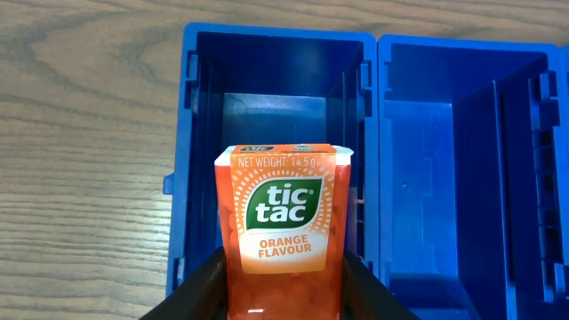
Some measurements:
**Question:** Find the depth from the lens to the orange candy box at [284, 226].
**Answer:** The distance from the camera to the orange candy box at [284, 226] comes out to 7.9 cm.

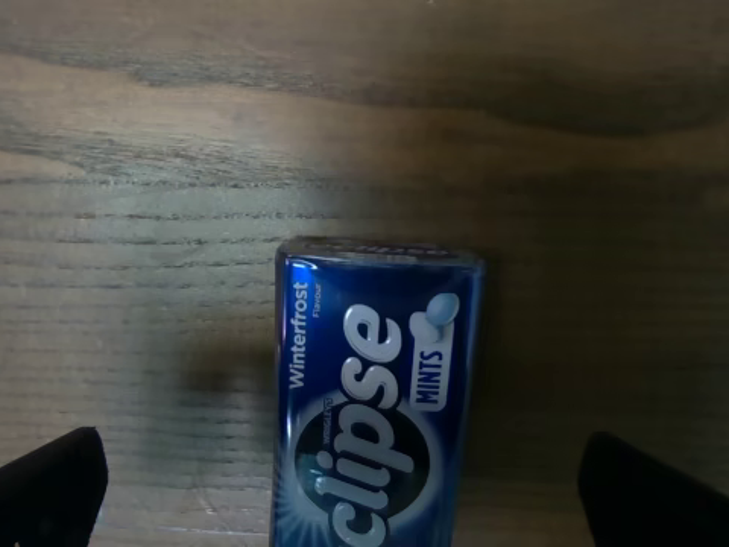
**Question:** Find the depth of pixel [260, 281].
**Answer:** The distance from the camera to pixel [260, 281] comes out to 11.4 cm.

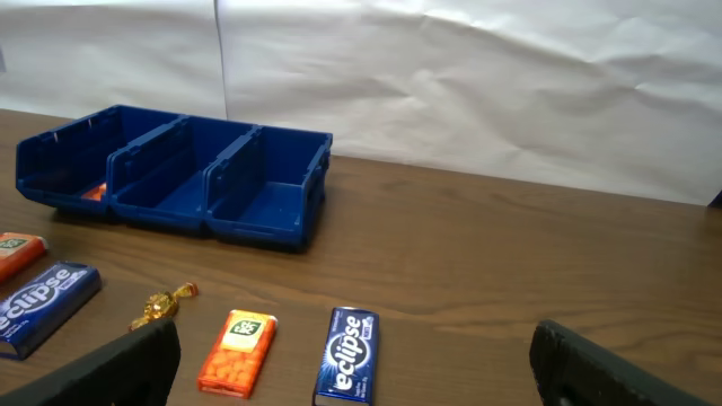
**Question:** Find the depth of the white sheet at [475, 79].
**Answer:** The distance from the camera to the white sheet at [475, 79] comes out to 53.9 cm.

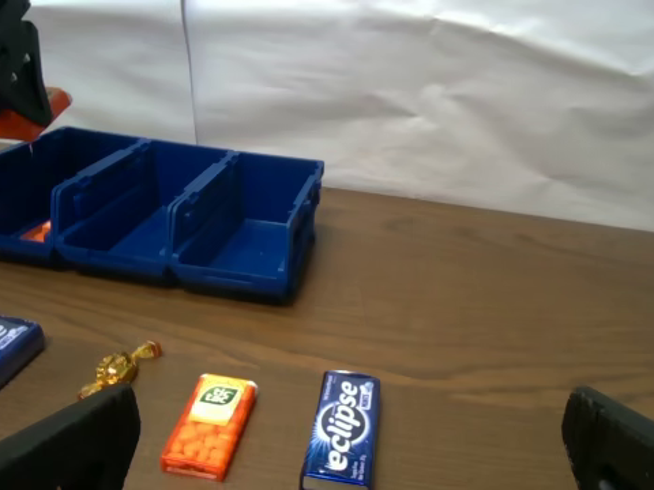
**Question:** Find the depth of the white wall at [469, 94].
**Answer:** The distance from the camera to the white wall at [469, 94] comes out to 53.3 cm.

